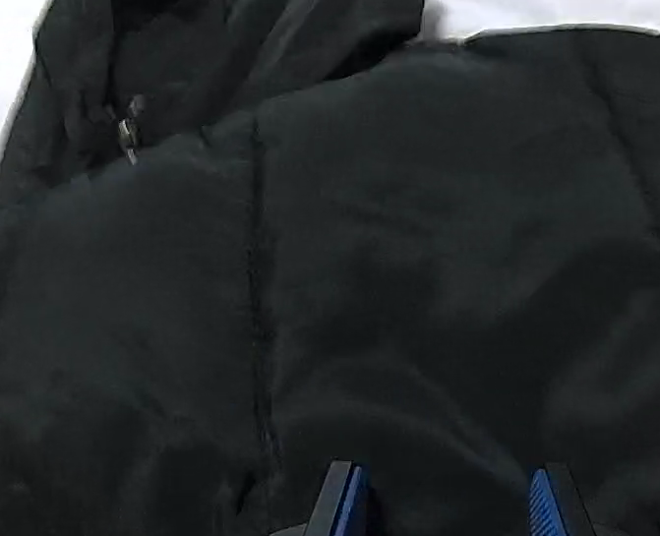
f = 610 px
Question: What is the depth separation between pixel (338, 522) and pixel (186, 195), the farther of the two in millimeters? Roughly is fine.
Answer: ~81 millimetres.

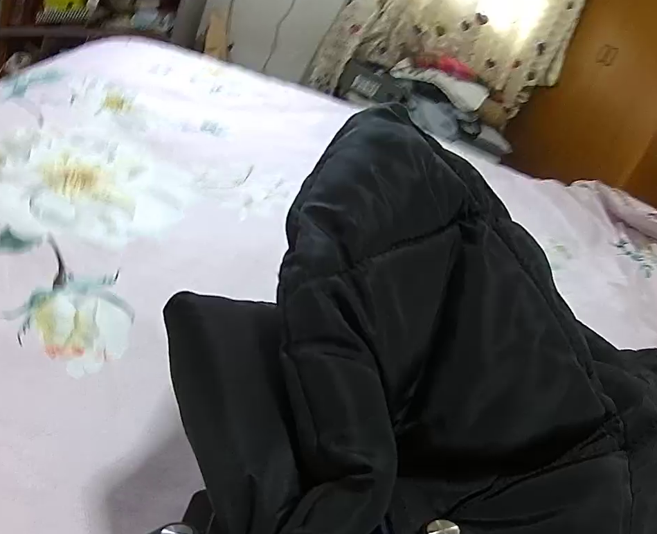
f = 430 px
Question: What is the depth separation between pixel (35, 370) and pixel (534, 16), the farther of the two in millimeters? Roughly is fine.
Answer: ~1262 millimetres.

